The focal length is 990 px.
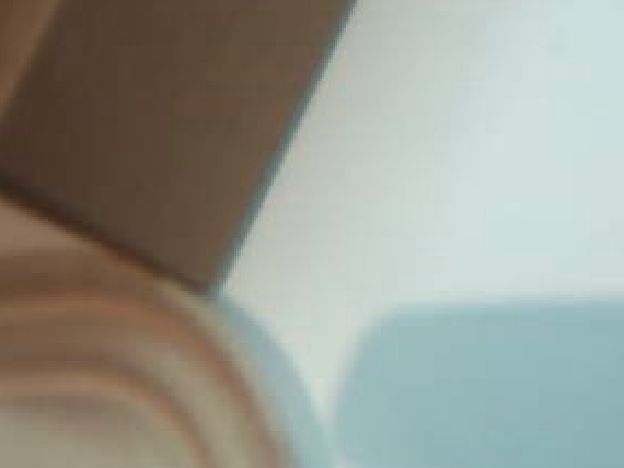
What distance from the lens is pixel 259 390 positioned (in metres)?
0.158

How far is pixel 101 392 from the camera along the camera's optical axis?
0.553 feet

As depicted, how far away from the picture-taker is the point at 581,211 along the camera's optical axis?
0.492ft

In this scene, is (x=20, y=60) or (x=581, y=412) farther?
(x=581, y=412)

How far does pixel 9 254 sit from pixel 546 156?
97mm

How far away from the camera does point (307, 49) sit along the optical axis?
0.162m

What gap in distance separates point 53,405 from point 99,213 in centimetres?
5.6

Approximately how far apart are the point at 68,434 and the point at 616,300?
0.304ft

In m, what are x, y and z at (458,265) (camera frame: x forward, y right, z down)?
(0.154, 0.023, 0.005)

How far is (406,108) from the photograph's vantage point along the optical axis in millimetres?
164

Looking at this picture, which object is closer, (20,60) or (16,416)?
(20,60)

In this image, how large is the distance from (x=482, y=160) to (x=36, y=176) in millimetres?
71

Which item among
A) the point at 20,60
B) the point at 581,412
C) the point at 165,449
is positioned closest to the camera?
the point at 20,60

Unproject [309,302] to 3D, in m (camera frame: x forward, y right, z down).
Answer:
(0.161, 0.000, 0.011)

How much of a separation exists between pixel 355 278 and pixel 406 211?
1.3 centimetres

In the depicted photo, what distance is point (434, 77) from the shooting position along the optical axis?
164 mm

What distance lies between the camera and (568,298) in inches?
5.79

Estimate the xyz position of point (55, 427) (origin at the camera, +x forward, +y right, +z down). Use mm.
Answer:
(170, -44, 33)

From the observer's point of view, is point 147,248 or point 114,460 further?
point 114,460

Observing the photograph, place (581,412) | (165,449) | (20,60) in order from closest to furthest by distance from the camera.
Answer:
(20,60) → (581,412) → (165,449)

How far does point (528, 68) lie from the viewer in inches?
6.25

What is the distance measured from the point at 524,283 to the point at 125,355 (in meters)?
0.068

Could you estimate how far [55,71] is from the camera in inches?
4.47
